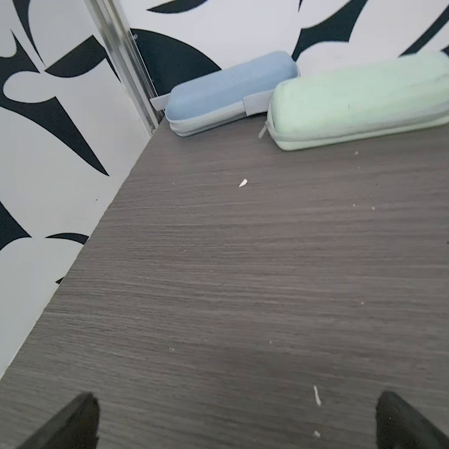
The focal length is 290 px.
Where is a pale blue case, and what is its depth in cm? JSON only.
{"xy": [227, 95], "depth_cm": 36.4}
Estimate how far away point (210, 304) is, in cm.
21.0
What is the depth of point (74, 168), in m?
0.384
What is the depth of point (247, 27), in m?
0.404
